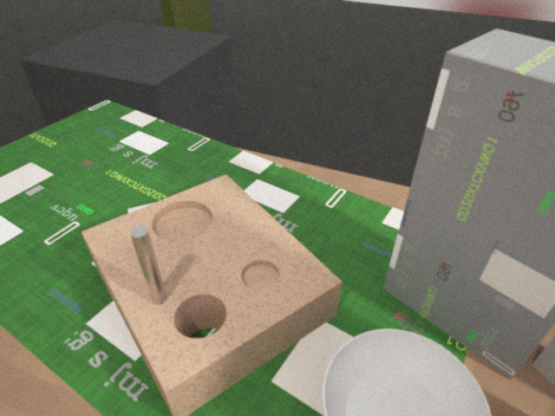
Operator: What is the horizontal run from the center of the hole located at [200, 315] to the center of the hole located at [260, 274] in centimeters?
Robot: 4.8
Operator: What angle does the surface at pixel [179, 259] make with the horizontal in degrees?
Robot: 0
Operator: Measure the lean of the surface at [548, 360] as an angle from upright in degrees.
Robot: 0
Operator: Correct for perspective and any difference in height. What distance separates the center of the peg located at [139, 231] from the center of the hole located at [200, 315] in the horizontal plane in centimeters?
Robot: 3.0
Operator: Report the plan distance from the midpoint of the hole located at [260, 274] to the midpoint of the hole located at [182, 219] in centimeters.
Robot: 8.3
